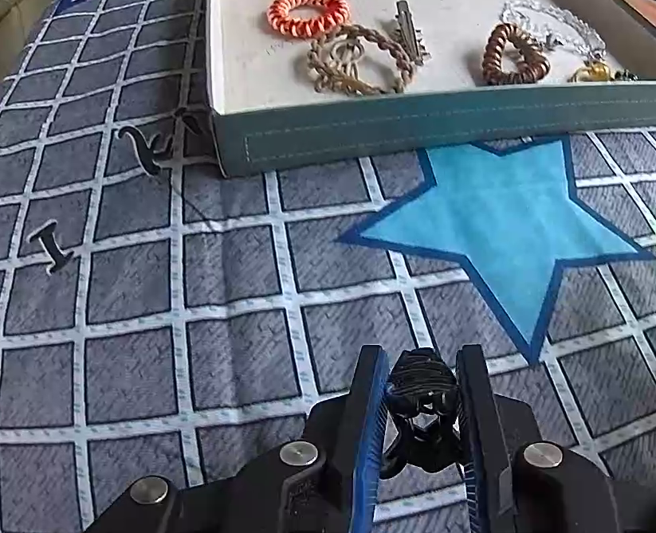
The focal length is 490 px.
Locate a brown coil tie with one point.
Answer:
[514, 56]

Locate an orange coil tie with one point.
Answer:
[308,10]

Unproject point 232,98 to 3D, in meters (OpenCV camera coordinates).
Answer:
(-0.052, -0.086, 0.244)

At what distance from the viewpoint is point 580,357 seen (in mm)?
164

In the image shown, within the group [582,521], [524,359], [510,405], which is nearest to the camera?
[582,521]

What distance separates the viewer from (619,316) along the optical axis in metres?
0.17

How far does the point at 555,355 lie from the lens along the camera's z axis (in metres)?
0.17

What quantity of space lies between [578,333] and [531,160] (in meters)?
0.10

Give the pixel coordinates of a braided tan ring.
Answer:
(356,64)

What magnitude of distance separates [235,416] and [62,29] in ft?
1.06

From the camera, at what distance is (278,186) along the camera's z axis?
21.2cm

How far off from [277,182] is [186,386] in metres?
0.10

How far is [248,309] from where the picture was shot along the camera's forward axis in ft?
0.58

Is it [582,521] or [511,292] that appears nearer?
[582,521]

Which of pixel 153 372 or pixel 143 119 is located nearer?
pixel 153 372

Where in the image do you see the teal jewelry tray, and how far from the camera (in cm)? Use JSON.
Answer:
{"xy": [458, 132], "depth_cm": 21.8}

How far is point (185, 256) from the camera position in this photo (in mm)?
192

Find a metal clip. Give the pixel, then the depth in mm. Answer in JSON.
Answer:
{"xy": [410, 30], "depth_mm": 267}

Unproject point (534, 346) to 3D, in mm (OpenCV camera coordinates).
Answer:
(75, 31, 167)

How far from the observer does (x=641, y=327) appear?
0.555 ft

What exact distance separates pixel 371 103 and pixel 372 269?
2.68 inches

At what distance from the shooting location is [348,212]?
203mm
